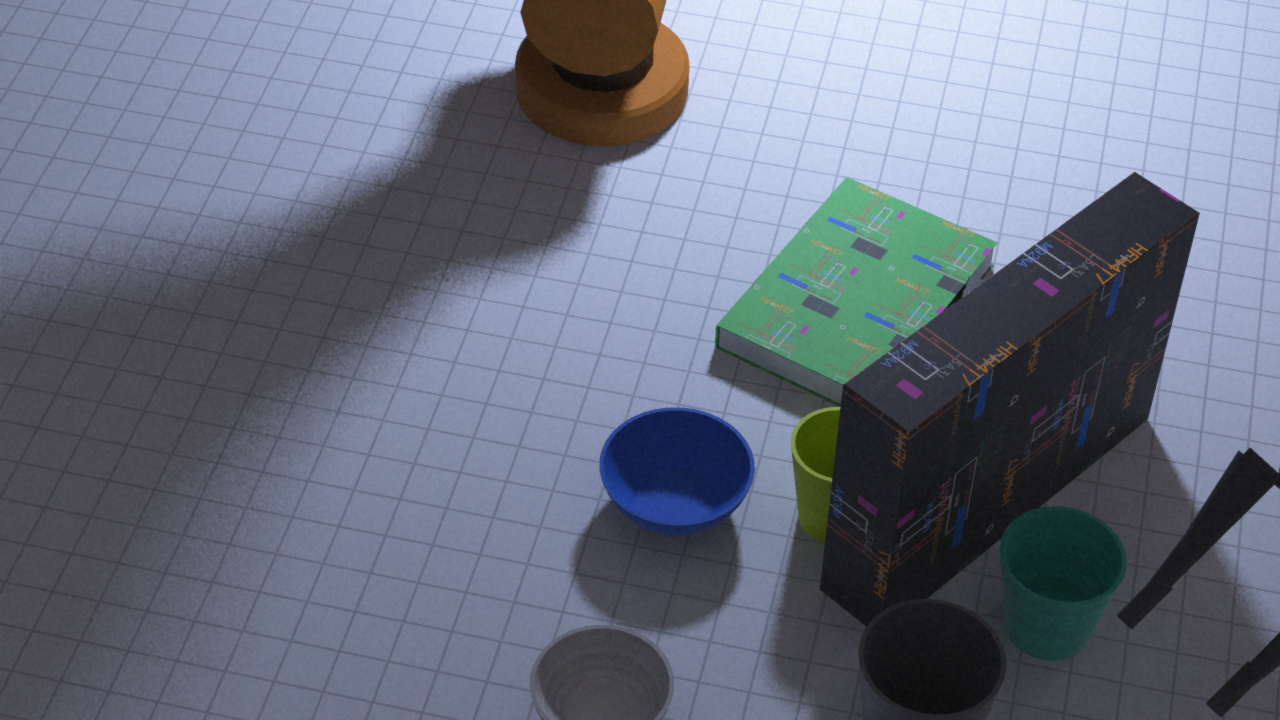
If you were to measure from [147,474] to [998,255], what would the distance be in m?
0.66

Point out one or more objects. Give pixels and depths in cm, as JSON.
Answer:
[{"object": "bowl", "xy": [676, 470], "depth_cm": 173.4}, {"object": "book", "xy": [851, 289], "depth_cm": 183.2}]

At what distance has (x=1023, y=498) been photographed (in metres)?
1.69

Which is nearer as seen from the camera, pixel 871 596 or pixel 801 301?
pixel 871 596

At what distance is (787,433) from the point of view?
1765mm

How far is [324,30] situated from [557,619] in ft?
2.13

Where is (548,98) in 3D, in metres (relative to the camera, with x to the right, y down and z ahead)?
(-0.073, -0.208, 1.958)

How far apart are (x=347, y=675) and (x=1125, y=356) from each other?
0.57m

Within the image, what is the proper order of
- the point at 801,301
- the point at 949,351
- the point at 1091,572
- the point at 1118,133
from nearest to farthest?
the point at 949,351 < the point at 1091,572 < the point at 801,301 < the point at 1118,133

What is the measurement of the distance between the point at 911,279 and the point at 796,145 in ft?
0.63

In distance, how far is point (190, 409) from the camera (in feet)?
5.81

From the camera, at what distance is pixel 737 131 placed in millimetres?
1987

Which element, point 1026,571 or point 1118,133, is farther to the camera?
point 1118,133

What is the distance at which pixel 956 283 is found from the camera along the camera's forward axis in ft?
6.03

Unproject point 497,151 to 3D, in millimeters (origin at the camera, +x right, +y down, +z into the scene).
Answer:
(-114, -166, 1966)

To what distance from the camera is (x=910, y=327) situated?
71.10 inches

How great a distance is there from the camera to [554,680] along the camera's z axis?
1.59 meters

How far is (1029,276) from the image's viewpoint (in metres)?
1.58
